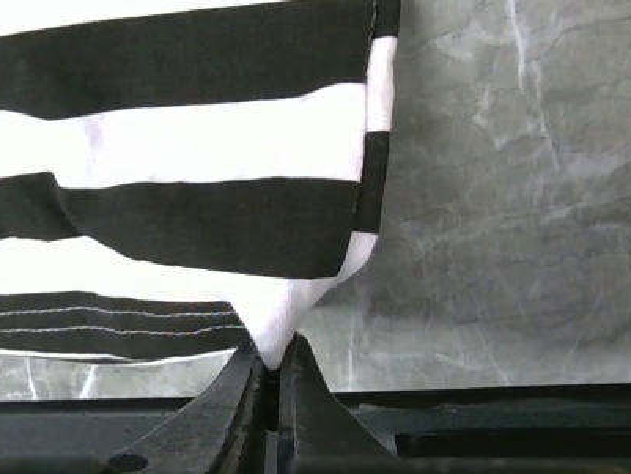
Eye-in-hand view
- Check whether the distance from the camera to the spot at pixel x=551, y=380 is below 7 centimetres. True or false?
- false
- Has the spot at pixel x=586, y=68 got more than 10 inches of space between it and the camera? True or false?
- false
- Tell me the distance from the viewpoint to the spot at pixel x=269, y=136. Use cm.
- 14.1 centimetres or so.
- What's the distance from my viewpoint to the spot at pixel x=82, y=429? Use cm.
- Approximately 21.1 centimetres.
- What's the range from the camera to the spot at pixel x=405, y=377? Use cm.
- Estimated at 16.9 centimetres.
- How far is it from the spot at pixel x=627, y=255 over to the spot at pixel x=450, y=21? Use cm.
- roughly 6.5 centimetres
